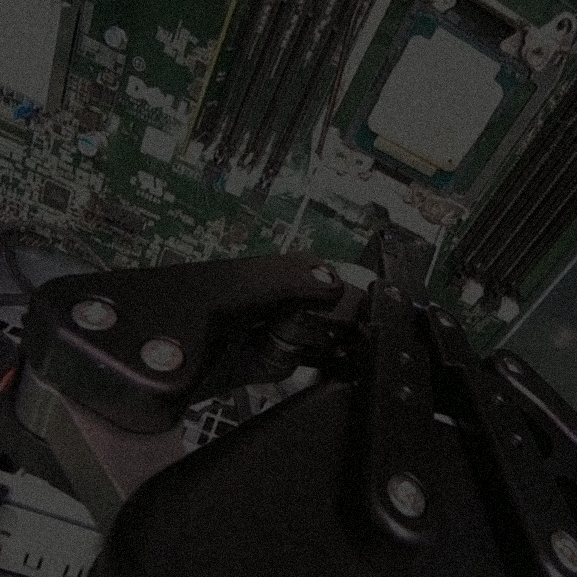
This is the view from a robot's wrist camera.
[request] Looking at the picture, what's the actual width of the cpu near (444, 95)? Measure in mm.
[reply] 42 mm
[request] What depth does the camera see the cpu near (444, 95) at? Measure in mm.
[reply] 182 mm
